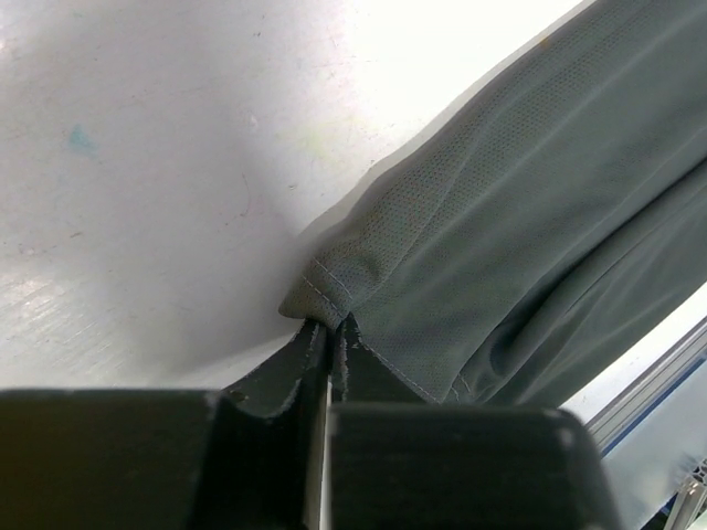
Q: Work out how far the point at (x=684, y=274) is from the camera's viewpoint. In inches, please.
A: 10.3
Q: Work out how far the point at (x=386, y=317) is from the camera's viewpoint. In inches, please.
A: 6.4
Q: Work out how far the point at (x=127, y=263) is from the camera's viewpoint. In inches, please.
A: 4.4
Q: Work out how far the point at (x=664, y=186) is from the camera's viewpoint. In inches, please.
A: 8.4
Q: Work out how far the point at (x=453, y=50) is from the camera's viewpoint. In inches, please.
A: 5.1
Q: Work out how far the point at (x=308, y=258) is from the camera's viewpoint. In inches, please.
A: 5.5
